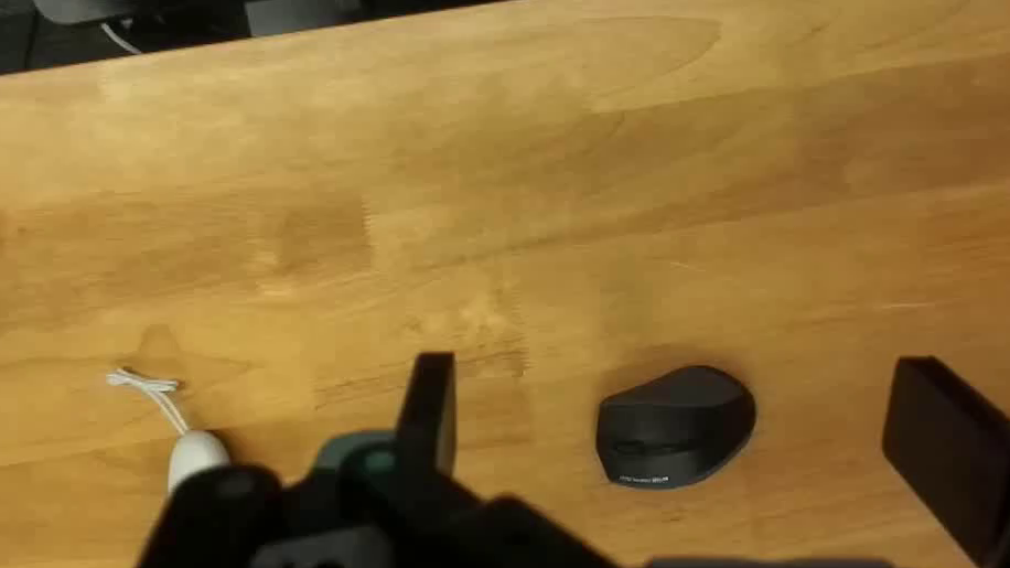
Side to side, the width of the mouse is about 68 mm.
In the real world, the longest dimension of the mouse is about 103 mm.
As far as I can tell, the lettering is 498 mm from the camera.
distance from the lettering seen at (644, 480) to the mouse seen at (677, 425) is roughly 41 mm
